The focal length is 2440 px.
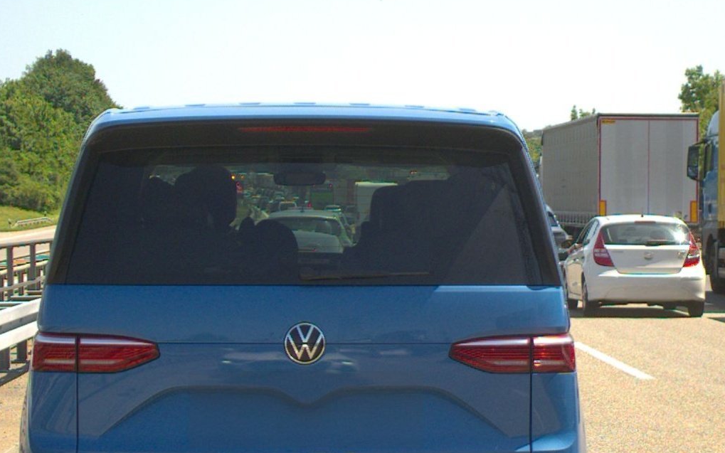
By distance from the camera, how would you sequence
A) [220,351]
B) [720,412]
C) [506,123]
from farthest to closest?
1. [720,412]
2. [506,123]
3. [220,351]

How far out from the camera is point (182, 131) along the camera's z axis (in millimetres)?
7722

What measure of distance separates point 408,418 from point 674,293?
90.2 feet

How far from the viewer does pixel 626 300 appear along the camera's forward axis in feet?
116

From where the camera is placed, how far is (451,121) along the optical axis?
316 inches

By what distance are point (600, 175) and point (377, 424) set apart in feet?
190

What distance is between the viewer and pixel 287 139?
25.4 ft

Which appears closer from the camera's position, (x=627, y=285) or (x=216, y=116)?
(x=216, y=116)

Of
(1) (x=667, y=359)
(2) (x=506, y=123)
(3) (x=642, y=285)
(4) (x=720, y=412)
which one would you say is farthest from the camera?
(3) (x=642, y=285)

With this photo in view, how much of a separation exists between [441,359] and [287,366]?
49cm

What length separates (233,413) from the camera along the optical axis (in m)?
7.47

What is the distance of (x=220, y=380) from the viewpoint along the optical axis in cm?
765

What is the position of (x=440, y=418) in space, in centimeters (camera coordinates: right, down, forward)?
(25, 61, 777)

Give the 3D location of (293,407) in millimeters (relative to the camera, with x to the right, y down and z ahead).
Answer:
(-219, 570, 7753)

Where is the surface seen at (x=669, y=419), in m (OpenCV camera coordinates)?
(2.24, 1.39, 17.71)

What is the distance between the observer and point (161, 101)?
783cm

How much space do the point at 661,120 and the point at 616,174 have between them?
1.88m

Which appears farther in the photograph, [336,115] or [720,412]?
[720,412]

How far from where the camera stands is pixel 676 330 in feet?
100

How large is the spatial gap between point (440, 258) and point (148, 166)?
0.99 m

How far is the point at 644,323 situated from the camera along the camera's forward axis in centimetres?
3231

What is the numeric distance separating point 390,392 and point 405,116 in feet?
3.66

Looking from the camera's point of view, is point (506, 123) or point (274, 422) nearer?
point (274, 422)
